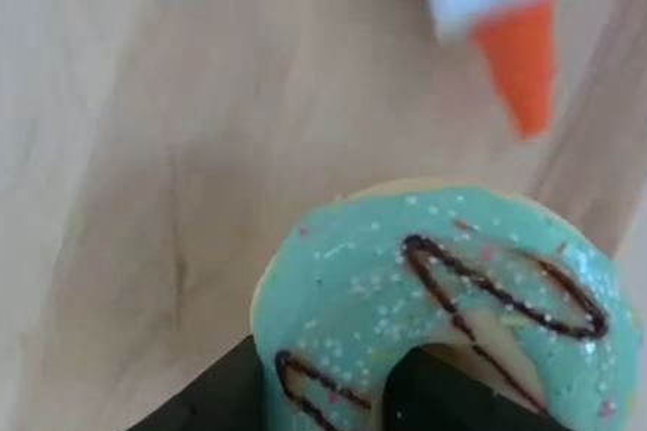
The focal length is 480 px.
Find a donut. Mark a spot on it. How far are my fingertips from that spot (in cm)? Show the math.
Where the fingertips would meet: at (324, 355), depth ≈ 11.0 cm
Donut: at (422, 264), depth ≈ 8.0 cm
Forward = object depth − fingertip depth = 8.0 − 11.0 = -3.0 cm
Right of the fingertips ≈ 1.4 cm
Down from the fingertips ≈ -2.0 cm
Total distance = √(forward² + right² + down²) = √((-3.0)² + 1.4² + (-2.0)²) = 3.9 cm
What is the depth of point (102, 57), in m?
0.110
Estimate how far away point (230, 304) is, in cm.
12.1
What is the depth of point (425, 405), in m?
0.076
